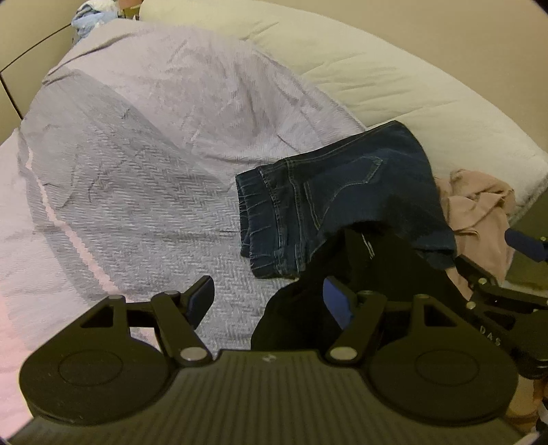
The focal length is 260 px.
**Which sits in front relative to the camera, the spot at pixel (276, 139) or the spot at pixel (157, 277)? Reply in plain English.**
The spot at pixel (157, 277) is closer to the camera.

**Locate a lilac herringbone bedspread and estimate the distance from the camera (mm). Not visible? Then just say "absent".**
(130, 164), 421 millimetres

**Find the distance between the spot at pixel (409, 110) and the camera. Reply in plain English.**
Close to 488 millimetres.

**Tell me the distance from the viewpoint to the black garment at (377, 270). Reply in plain English. Not visible? Then just say "absent".**
316 millimetres or so.

